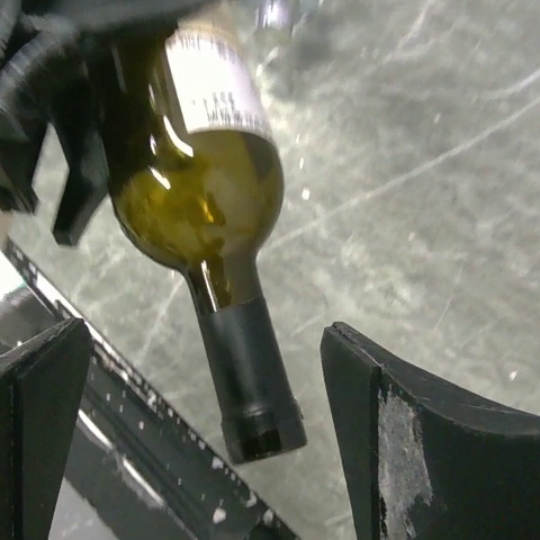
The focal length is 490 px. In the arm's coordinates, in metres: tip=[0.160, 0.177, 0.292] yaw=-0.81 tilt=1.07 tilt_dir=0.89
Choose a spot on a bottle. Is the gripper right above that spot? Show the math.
Bottle: at (200, 191)
Spot straight below the gripper: (229, 335)
Offset right in the picture ≈ -0.008 m
Offset up in the picture ≈ 0.054 m
Picture right, in the arm's axes = (cos(yaw), sin(yaw)) = (cos(-0.81), sin(-0.81)) = (0.689, -0.724)
Picture up, in the arm's axes = (-sin(yaw), cos(yaw)) = (0.724, 0.689)
Move = offset right * picture right + offset up * picture up = -0.008 * (0.689, -0.724) + 0.054 * (0.724, 0.689) = (0.034, 0.043) m
Goal = tip + move = (0.160, 0.177) + (0.034, 0.043) = (0.194, 0.220) m
Distance to move = sqrt(0.034^2 + 0.043^2) = 0.055 m
Lined up (within 0.02 m)? 0.055 >= 0.02, so no
